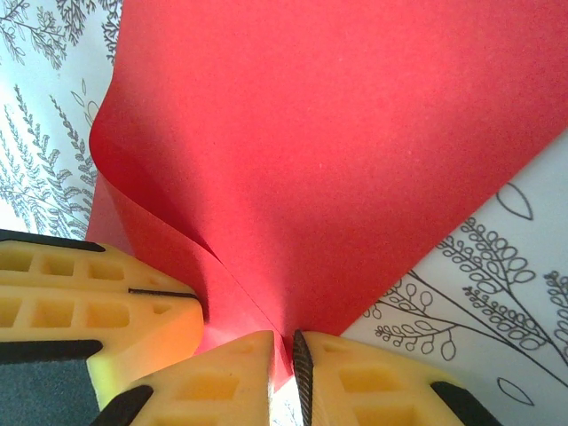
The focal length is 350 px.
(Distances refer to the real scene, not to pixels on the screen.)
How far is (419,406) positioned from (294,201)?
1.78 inches

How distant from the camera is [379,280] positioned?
7.2 centimetres

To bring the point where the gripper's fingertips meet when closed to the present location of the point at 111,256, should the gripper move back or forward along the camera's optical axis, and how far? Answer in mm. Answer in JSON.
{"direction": "forward", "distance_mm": 19}

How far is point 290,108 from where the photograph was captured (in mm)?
71

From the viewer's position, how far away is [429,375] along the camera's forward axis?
6.5cm

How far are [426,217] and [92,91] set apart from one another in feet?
0.351

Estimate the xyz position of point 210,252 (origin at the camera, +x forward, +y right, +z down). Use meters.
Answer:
(0.100, -0.022, 0.012)

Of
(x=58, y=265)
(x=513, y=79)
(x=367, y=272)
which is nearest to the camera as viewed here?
(x=513, y=79)

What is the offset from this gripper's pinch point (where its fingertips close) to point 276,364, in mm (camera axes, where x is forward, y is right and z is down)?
(6, -4, 8)

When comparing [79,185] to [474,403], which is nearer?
[474,403]

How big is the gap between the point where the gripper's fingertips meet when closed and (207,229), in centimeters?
3.9

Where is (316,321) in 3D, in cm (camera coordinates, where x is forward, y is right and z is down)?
(8.6, 0.7, 2.7)

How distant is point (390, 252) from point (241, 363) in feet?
0.124

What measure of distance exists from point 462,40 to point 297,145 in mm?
34

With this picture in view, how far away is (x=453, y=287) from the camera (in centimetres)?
6.4

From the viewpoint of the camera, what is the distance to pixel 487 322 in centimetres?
6.2

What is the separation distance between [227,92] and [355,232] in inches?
1.66

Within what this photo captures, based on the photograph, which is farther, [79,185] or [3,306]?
[79,185]

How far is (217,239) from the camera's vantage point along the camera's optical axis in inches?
3.80

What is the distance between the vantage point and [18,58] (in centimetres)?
13.1

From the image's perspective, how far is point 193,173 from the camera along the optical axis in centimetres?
9.3

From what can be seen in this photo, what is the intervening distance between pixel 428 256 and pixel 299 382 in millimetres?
49

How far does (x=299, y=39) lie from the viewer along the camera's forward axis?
0.213 feet

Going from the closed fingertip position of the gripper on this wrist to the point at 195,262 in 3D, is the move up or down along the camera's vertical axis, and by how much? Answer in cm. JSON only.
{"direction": "up", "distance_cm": 2.1}

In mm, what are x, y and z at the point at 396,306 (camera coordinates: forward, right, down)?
(72, 23, 20)

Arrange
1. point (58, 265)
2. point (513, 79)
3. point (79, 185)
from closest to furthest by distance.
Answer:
point (513, 79), point (58, 265), point (79, 185)
